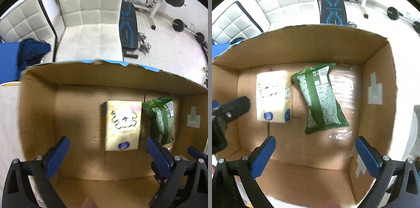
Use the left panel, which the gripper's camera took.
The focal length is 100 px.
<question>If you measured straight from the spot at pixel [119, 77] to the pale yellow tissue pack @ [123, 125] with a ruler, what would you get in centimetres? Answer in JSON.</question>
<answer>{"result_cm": 7.8}</answer>
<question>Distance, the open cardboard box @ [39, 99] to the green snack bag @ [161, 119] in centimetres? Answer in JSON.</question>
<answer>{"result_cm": 21.7}</answer>
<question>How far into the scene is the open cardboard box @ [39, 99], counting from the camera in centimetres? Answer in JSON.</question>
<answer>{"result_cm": 13.9}</answer>
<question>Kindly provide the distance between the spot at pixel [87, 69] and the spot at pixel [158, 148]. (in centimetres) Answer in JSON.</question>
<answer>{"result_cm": 11.5}</answer>
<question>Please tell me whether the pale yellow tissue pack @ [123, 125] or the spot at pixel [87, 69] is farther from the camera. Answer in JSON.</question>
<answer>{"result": "pale yellow tissue pack @ [123, 125]"}</answer>
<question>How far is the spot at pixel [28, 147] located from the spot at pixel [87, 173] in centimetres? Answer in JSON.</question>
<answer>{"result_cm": 15.8}</answer>
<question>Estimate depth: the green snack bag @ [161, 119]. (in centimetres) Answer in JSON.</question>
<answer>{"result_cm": 15.7}</answer>
